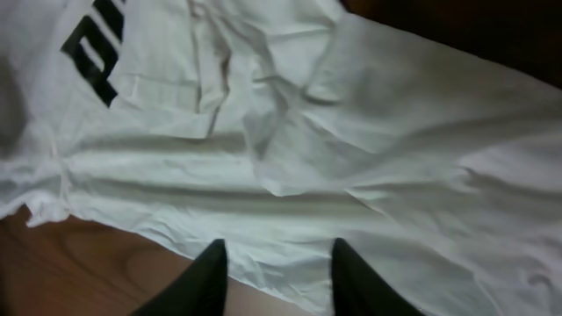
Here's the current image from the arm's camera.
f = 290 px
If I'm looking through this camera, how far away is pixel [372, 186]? It's 211 mm away.
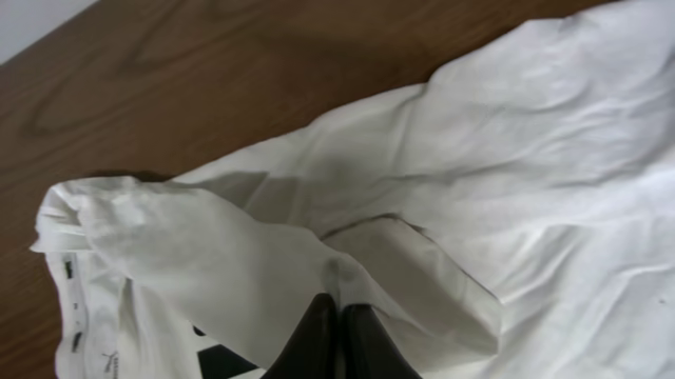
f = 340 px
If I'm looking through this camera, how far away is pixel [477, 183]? It's 200 mm away.
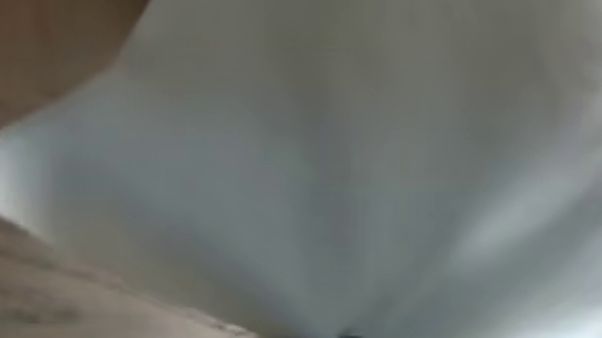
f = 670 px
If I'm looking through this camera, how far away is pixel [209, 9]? It's 158 mm away.
